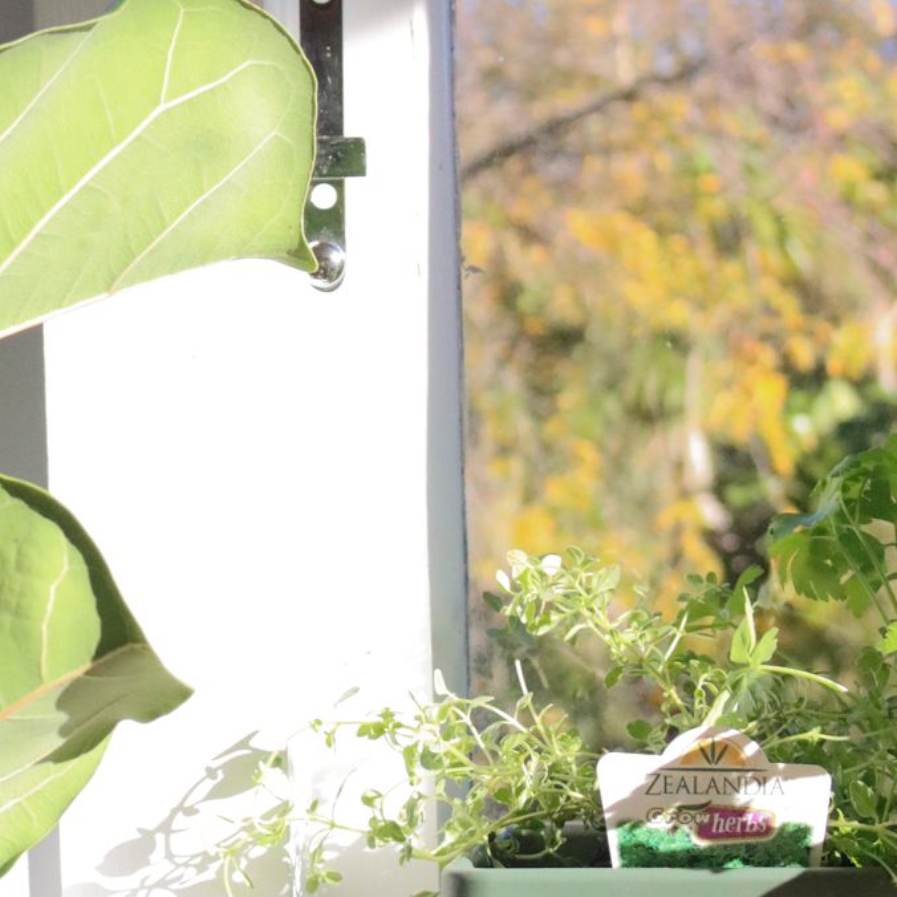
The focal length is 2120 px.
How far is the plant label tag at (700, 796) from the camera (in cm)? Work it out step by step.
Endpoints: (598, 794), (831, 791)
Real size ≈ 10.4 cm
Size in the image = √((831 − 598)² + (794 − 791)²) = 233 px
Distance from the camera = focal length × real size ÷ size in the image = 2120 × 10.4 ÷ 233 = 94.6 cm
